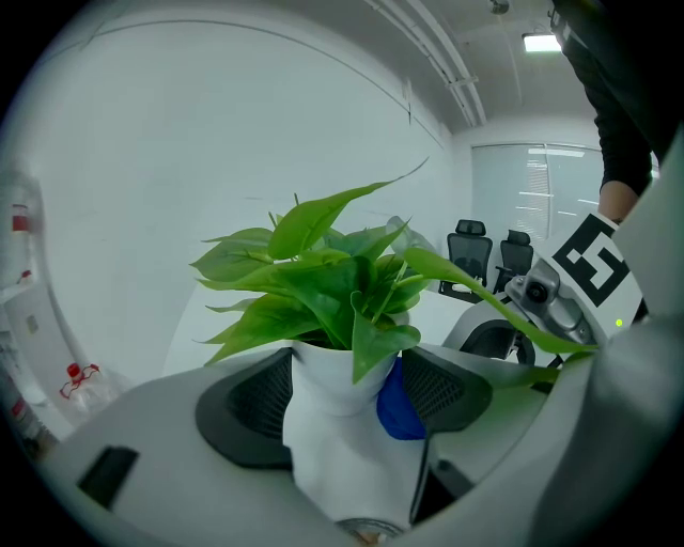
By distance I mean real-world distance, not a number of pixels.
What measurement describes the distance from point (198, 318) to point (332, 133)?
104.9 cm

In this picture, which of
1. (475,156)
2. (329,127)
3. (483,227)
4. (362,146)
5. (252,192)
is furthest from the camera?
(475,156)

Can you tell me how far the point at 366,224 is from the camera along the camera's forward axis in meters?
1.01

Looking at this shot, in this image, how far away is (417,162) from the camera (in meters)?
1.32

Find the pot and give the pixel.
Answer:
(331, 379)

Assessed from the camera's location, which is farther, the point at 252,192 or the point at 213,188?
the point at 252,192

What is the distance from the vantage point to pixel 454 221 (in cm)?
209.3

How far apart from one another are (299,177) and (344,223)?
0.35 metres

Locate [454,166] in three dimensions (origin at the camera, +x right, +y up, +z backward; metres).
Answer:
(1.749, 1.689, -1.981)

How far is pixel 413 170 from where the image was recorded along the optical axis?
3.998ft

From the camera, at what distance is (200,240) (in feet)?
1.63

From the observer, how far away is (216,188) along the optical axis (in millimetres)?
496

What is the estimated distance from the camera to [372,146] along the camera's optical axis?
94.3 cm

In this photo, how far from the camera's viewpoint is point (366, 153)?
3.016ft

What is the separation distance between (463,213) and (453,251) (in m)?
0.90

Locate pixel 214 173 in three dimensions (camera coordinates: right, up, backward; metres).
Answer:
(-0.513, 0.392, -0.475)

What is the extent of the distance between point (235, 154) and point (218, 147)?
78 millimetres

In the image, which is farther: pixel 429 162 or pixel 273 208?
pixel 429 162
